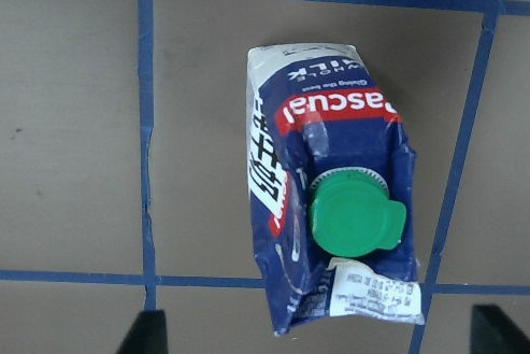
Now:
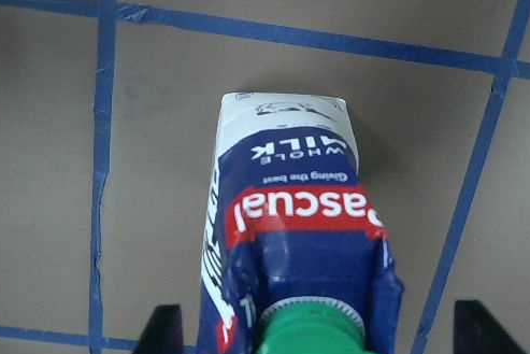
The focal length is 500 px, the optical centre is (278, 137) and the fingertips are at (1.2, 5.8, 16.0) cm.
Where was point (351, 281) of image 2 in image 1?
[376, 153]
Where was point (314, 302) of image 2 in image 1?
[350, 170]
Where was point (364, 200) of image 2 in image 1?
[381, 96]
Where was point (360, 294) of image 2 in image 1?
[384, 162]
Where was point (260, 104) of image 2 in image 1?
[285, 49]
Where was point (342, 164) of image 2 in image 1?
[362, 74]
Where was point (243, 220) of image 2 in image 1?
[291, 115]
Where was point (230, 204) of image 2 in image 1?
[279, 108]
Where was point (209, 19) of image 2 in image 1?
out of view
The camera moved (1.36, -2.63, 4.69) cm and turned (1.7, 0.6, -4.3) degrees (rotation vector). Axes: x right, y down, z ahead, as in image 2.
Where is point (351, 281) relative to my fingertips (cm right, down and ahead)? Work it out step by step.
Same point in image 1: (376, 153)
Lens distortion: small
Without the rotation = (376, 153) rotated by (-1.7, -0.6, 4.3) degrees = (369, 175)
Shift in y = 175 - 281 = -106 px
Pixels from centre = 175 - 137 = 38 px
Depth = (focal length * move down - pixels from centre * move ahead) / shift = (500 * (-2.63) - 38 * 4.69) / (-106) = (-1315 - 178.22) / (-106) = -1493.22 / (-106) = 14.1 cm
Right of the camera = (x - centre x) * depth / focal length = (351 - 278) * 14.1 / 500 = 2.1 cm
Down from the camera = (y - centre y) * depth / focal length = (281 - 137) * 14.1 / 500 = 4.1 cm
Offset = (right, down, depth) - fingertips = (2.1, 4.1, 14.1) - (1.2, 5.8, 16.0) = (0.9, -1.7, -1.9) cm
Would closing now pinch that exact spot? no
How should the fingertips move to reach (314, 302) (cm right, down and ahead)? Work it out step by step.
Same point in image 1: (350, 170)
Lens distortion: small
Without the rotation = (350, 170) rotated by (-1.7, -0.6, 4.3) degrees = (342, 190)
Shift in y = 190 - 302 = -112 px
Pixels from centre = 190 - 137 = 53 px
Depth = (focal length * move down - pixels from centre * move ahead) / shift = (500 * (-2.63) - 53 * 4.69) / (-112) = (-1315 - 248.57) / (-112) = -1563.57 / (-112) = 14.0 cm
Right of the camera = (x - centre x) * depth / focal length = (314 - 278) * 14.0 / 500 = 1.0 cm
Down from the camera = (y - centre y) * depth / focal length = (302 - 137) * 14.0 / 500 = 4.6 cm
Offset = (right, down, depth) - fingertips = (1.0, 4.6, 14.0) - (1.2, 5.8, 16.0) = (-0.2, -1.2, -2.0) cm
Would closing now pinch that exact spot? maybe
